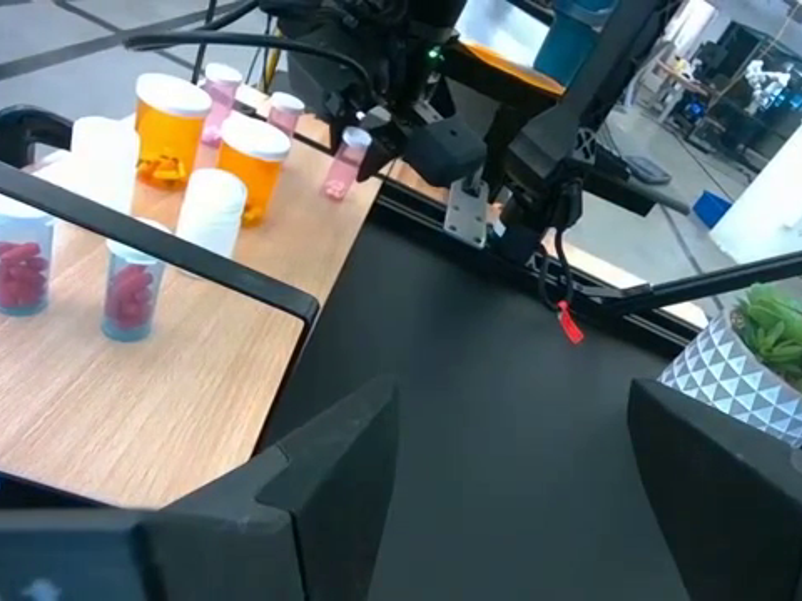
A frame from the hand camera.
Prompt: The white cap at <167, 92>: how far in front of the fingers, along the direction the hand points? Reply in plain English.
Response: The along-axis distance from the fingertips to the white cap at <167, 92> works out to 0.282 m.

Prompt: Am I to the right of the white cap at <167, 92>, meaning I should slide left?
Response: yes

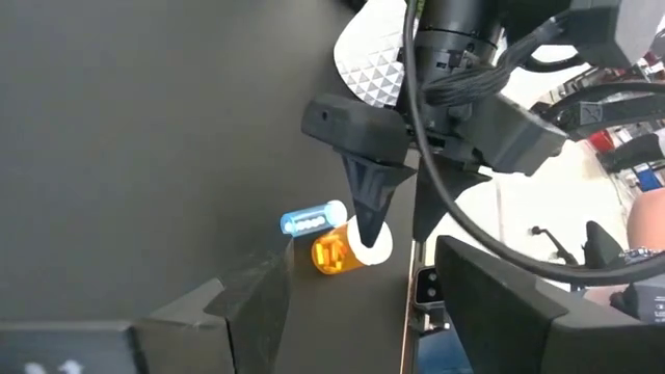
Prompt: The white cap at <372, 256>: how far in front of the fingers, along the direction the hand points? Reply in plain English.
Response: The along-axis distance from the fingertips to the white cap at <372, 256> works out to 0.145 m.

Prompt: Am I to the right of the white cap at <372, 256>, meaning I should slide left?
Response: no

